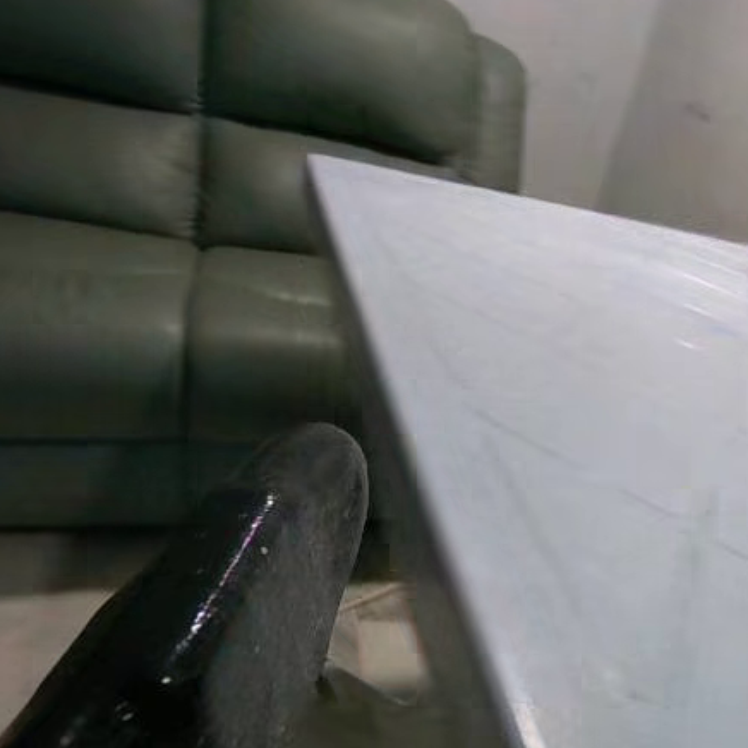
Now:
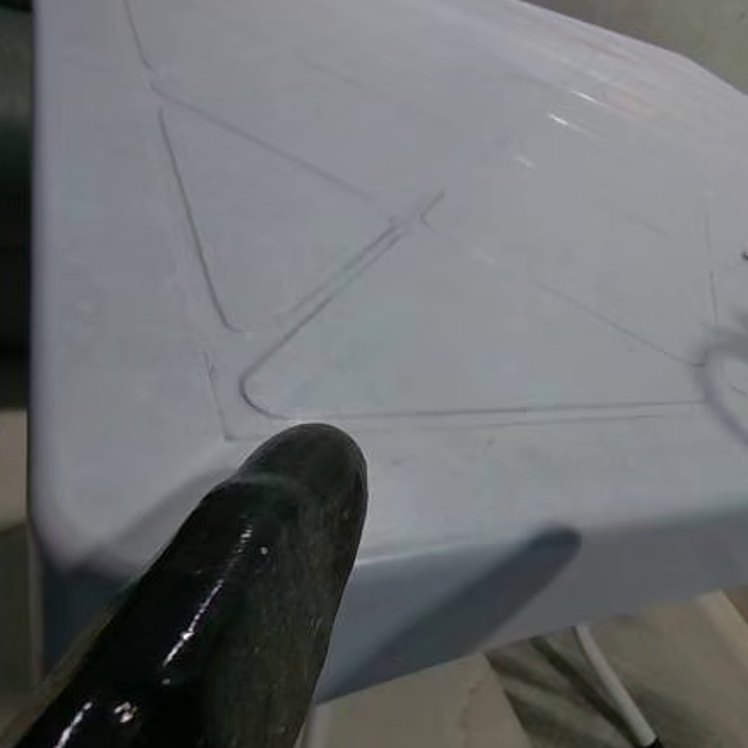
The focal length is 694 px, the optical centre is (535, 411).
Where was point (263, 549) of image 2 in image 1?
on the gripper
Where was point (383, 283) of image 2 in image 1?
[716, 622]
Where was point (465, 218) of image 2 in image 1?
[744, 524]
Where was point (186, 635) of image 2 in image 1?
on the gripper
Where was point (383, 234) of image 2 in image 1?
[693, 558]
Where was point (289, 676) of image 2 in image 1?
on the gripper
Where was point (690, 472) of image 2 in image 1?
out of view
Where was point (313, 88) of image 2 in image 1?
[574, 383]
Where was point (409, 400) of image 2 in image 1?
out of view
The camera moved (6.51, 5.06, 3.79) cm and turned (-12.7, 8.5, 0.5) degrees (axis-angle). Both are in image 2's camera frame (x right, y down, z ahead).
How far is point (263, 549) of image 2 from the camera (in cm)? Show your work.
In image 1: it moves with the camera, so can't triangulate
Depth ≈ 6.7 cm
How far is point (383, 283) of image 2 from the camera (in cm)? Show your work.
In image 1: (716, 622)
Lens distortion: small
With the camera's turn undone = (716, 622) rotated by (12.7, -8.5, -0.5) degrees = (605, 458)
Parallax in x = 605 − 383 = 222 px
Pixels from centre = 605 − 535 = 70 px
Depth = (focal length × move right − pixels from centre × move ahead) / parallax = (694 × 6.51 − 70 × 3.79) / 222 = (4517.94 − 265.3) / 222 = 4252.64 / 222 = 19.2 cm
